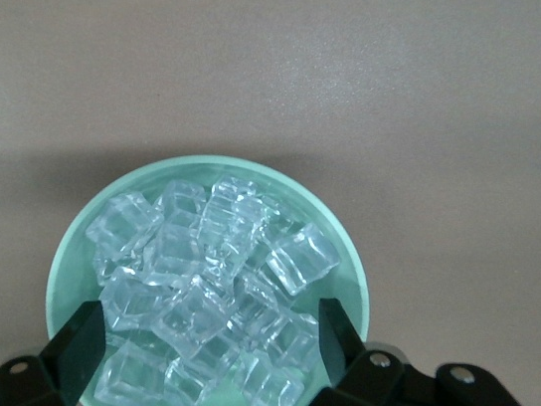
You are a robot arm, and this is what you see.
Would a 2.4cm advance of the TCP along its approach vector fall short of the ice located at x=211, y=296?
No.

